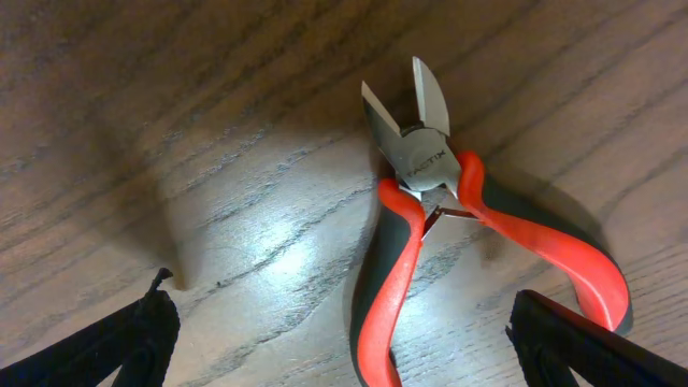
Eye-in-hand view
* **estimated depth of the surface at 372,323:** 3.8 in
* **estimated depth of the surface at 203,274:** 4.0 in
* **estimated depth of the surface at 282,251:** 3.9 in
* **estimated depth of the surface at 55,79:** 3.0 in
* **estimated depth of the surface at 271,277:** 4.1 in
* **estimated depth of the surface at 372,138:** 3.4 in
